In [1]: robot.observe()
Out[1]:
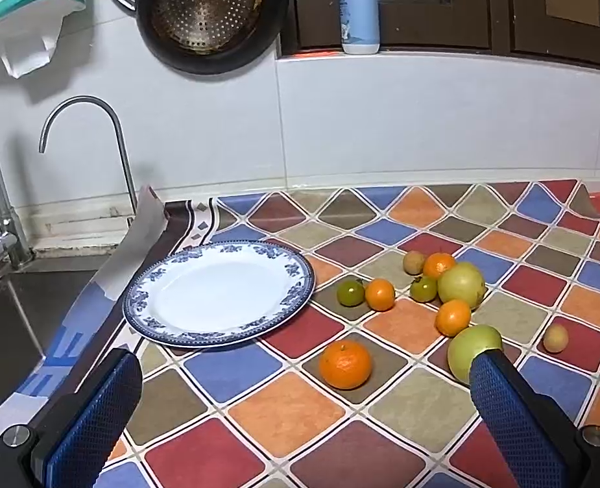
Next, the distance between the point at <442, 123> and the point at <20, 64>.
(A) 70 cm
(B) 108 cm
(A)
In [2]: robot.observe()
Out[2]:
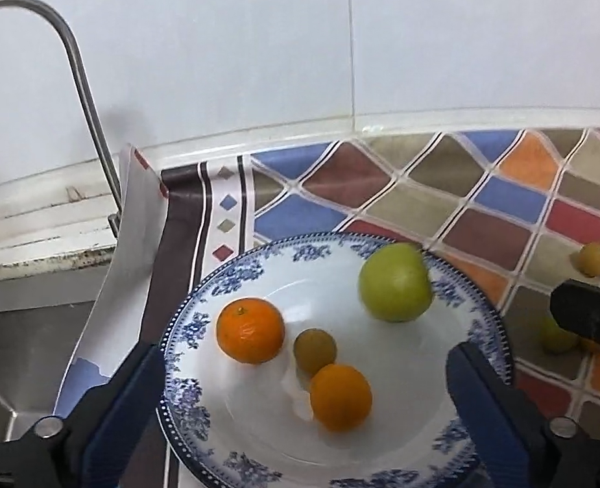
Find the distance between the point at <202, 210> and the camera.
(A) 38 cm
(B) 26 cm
(A)
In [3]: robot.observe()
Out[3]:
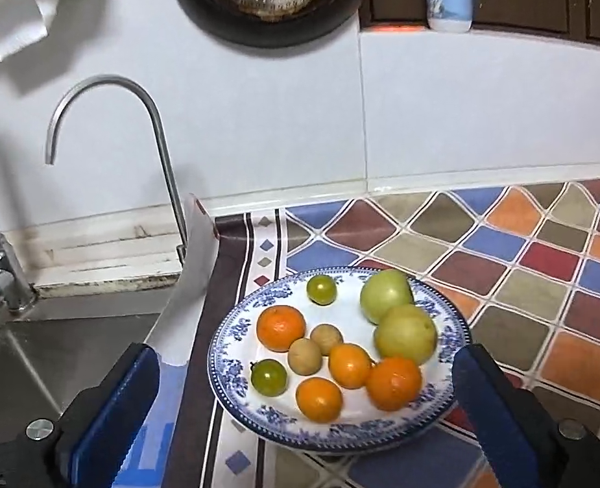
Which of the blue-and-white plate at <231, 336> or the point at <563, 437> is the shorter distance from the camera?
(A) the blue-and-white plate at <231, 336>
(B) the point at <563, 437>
(B)
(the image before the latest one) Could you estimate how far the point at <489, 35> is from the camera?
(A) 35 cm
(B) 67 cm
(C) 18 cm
(A)
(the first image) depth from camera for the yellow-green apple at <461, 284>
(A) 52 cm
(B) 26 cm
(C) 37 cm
(C)
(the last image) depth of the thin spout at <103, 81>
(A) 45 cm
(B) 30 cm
(B)
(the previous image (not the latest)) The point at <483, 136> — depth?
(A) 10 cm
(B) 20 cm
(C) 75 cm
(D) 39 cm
(D)
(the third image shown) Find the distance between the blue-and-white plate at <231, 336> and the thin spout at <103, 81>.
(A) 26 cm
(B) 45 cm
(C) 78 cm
(A)
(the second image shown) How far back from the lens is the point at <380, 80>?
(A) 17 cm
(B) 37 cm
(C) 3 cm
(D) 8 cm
(B)
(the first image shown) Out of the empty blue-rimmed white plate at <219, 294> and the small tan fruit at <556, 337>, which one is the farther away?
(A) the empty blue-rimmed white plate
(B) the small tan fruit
(A)
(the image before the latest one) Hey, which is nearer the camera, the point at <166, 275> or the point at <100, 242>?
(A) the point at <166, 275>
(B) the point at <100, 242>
(A)
